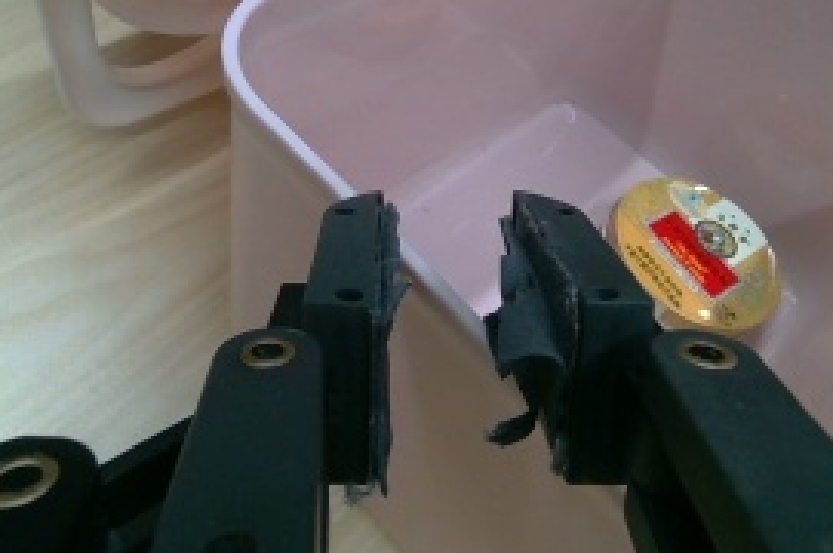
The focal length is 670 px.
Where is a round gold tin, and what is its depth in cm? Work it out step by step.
Pixel: (690, 241)
Endpoints: (650, 181), (746, 331)
Apparent span = √((746 - 650)² + (331 - 181)²) = 178 px
Real span ≈ 6.8 cm
Depth = focal length × real span / apparent span = 670 × 6.8 / 178 = 25.6 cm
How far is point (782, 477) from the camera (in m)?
0.055
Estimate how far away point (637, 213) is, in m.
0.264
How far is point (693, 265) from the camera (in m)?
0.254
